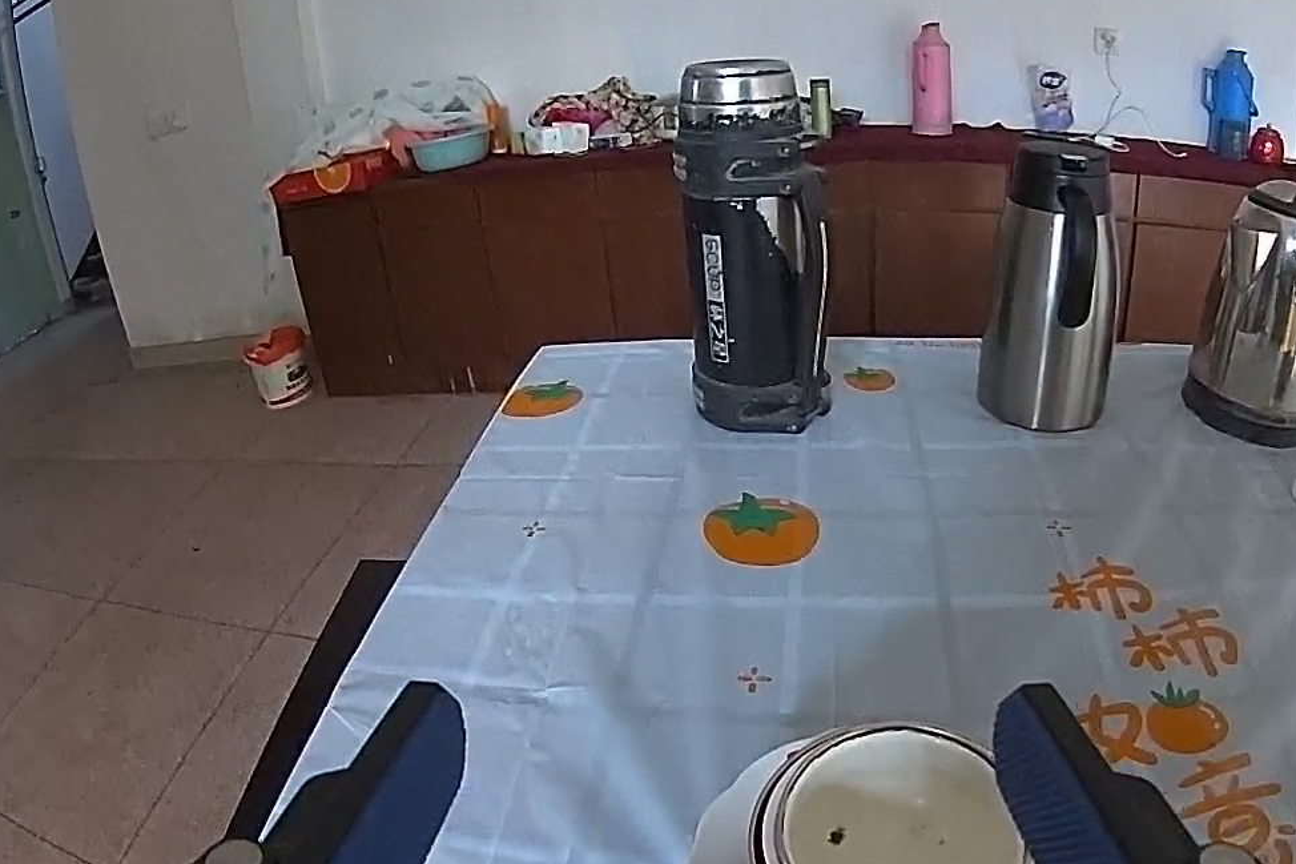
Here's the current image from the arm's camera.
### Taking horizontal pixel position as a number rising toward the right, does the steel carafe score higher than the shiny kettle?
Options: no | yes
no

### Suppose a sheet of paper hides the photo's right half. Would most of the shiny kettle be hidden?
Options: no | yes
yes

### If an object sitting exactly at the photo's centre swapped places with the steel carafe, which way would that object move, left or right?
Options: left | right
right

